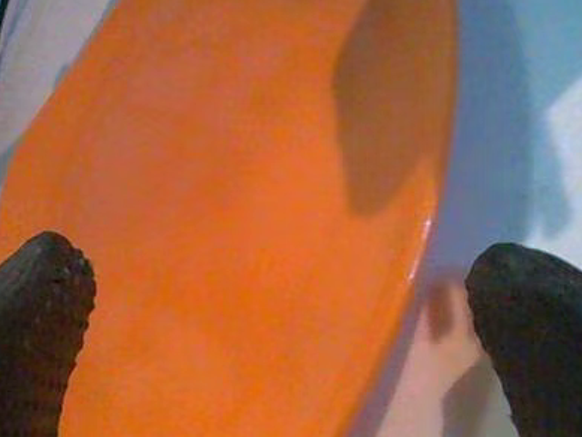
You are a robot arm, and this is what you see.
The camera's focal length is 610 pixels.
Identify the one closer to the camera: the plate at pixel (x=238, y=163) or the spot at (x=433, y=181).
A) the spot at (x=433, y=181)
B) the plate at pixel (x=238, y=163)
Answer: A
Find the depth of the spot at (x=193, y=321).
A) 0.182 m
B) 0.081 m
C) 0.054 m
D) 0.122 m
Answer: A
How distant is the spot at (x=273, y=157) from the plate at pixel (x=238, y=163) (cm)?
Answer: 1.5 cm.
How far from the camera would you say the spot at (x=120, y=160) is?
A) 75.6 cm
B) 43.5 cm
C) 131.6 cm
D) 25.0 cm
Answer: D
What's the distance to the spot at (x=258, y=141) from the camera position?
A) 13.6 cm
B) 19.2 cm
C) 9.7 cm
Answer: B
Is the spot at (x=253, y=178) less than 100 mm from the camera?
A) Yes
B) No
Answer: B
